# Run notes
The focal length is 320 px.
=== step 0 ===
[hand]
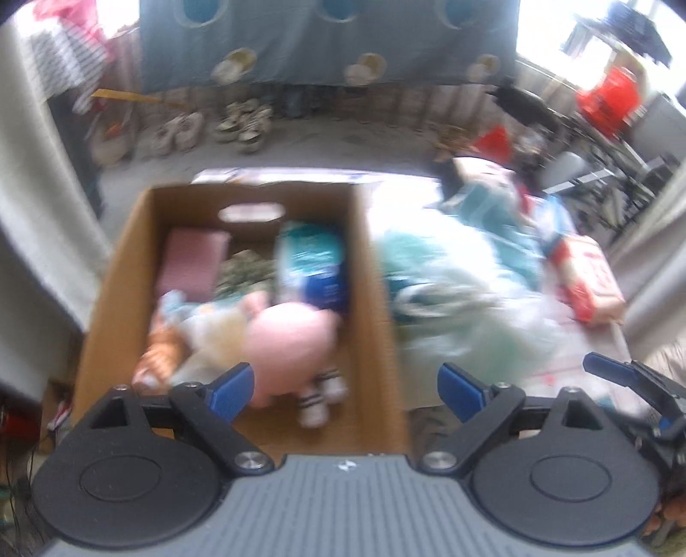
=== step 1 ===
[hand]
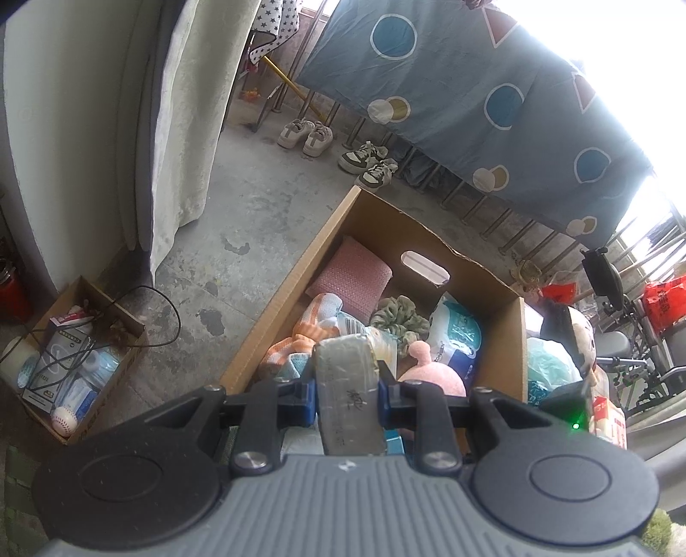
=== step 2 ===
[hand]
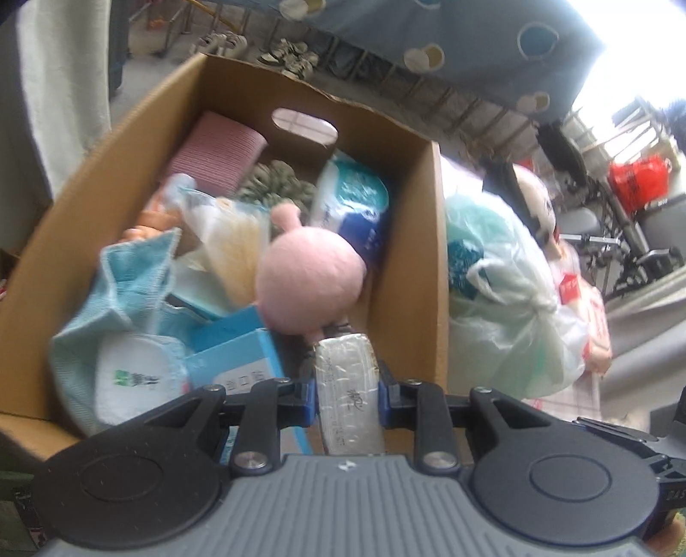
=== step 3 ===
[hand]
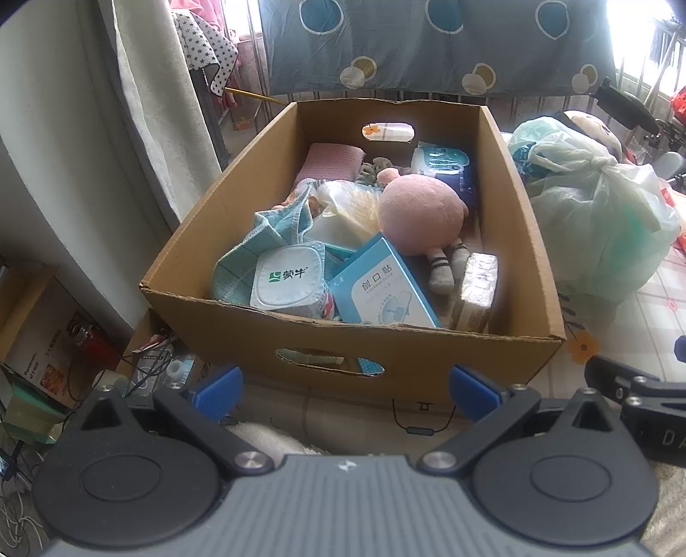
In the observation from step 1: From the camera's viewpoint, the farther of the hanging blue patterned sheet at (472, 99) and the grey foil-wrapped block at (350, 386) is the hanging blue patterned sheet.
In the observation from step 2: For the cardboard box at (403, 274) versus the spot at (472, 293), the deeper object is the cardboard box at (403, 274).
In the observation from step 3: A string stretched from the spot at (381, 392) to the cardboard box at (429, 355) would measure 3.0 inches.
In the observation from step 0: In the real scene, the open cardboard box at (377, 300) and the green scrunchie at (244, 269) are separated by 7.4 inches, point to point.
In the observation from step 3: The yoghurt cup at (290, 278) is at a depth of 10.2 inches.
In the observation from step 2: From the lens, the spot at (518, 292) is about 9.5 inches away.
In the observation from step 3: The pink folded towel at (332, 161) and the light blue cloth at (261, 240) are 9.2 inches apart.
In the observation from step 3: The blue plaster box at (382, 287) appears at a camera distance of 10.7 inches.
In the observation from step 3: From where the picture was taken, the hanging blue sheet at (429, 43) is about 43.9 inches away.
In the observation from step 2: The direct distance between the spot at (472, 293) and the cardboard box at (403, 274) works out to 2.7 inches.
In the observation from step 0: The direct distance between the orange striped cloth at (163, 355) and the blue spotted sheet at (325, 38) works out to 54.4 inches.
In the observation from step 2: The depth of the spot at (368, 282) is 13.5 inches.
